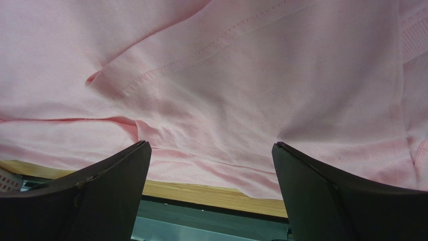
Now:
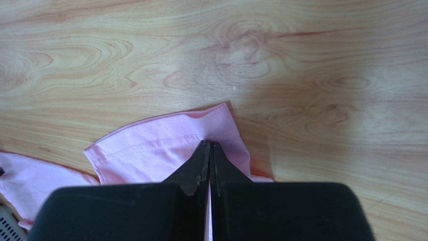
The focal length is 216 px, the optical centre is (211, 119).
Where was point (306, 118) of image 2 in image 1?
out of view
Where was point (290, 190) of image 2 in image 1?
on the gripper
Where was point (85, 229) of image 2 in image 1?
on the gripper
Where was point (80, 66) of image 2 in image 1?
out of view
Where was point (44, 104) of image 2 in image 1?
out of view
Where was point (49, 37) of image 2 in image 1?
out of view
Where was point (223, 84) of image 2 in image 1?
out of view
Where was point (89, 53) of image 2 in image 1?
out of view
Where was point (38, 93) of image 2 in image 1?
out of view
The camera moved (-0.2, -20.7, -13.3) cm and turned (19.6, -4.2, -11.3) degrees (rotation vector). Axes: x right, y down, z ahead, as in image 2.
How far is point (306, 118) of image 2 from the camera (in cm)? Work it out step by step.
Match in image 1: out of view, so can't triangulate
Estimated depth ≈ 11.8 cm
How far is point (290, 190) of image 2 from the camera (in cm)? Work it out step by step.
Match in image 1: it moves with the camera, so can't triangulate
Estimated depth ≈ 3.3 cm
